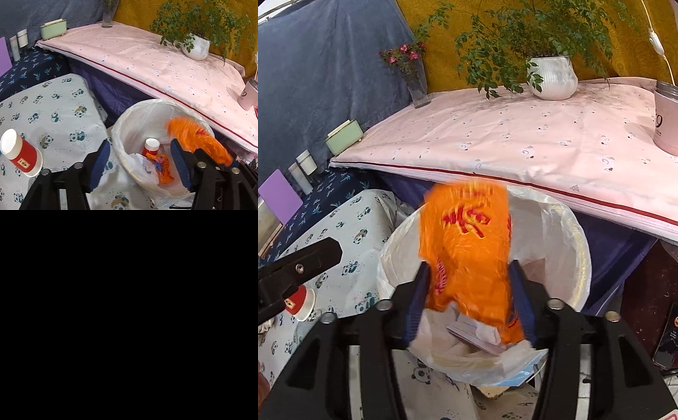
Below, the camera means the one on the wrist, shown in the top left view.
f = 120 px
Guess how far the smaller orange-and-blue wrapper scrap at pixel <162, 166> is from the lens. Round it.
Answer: approximately 37 cm
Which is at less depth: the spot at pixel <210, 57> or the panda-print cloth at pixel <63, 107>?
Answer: the panda-print cloth at pixel <63, 107>
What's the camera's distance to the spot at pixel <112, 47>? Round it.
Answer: approximately 52 cm
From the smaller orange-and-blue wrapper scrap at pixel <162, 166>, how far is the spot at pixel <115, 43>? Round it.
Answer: approximately 59 cm
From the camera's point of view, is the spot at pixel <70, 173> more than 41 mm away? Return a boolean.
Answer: true
